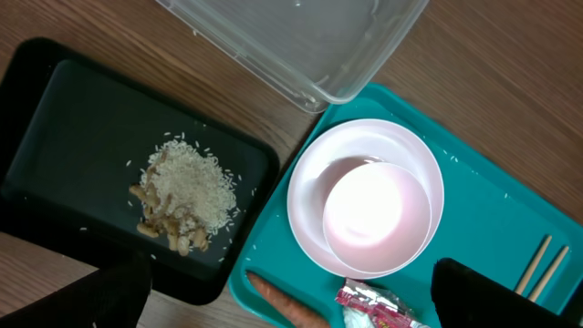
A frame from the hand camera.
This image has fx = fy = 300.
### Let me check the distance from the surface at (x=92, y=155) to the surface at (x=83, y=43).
0.120 m.

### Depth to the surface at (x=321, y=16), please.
0.337 m.

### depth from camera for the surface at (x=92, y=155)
0.321 m.

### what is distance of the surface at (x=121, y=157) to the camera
0.325 m.

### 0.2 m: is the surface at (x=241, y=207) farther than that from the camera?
Yes.

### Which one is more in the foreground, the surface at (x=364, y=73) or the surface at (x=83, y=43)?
The surface at (x=364, y=73).

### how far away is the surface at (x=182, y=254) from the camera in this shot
0.338 m.

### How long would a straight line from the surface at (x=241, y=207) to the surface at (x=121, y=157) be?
0.142 m.

